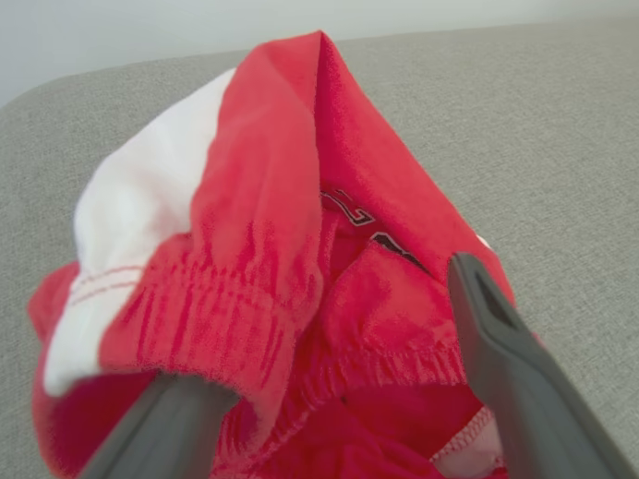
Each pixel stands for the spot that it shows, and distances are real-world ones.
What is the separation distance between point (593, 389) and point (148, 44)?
1.616 feet

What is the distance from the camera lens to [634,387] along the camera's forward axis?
0.202 metres

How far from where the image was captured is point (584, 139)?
31.8 cm

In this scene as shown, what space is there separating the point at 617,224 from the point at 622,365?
9.8cm

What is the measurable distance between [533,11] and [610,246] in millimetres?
454

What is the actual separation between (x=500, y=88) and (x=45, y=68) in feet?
1.430

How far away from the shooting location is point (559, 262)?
244mm

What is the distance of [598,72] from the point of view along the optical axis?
0.378 m

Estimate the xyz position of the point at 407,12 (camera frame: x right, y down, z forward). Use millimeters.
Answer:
(104, -267, 539)

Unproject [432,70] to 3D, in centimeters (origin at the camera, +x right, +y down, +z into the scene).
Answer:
(8.9, -13.2, 35.7)

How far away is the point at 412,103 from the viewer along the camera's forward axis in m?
0.327

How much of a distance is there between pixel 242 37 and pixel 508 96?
11.82 inches

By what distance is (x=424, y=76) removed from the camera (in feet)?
1.152

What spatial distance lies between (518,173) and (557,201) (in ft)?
0.096

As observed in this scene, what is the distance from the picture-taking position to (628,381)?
203 mm

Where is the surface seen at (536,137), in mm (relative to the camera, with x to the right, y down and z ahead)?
(152, -72, 315)

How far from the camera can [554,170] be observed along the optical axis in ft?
0.964

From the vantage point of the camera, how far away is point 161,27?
47.2cm
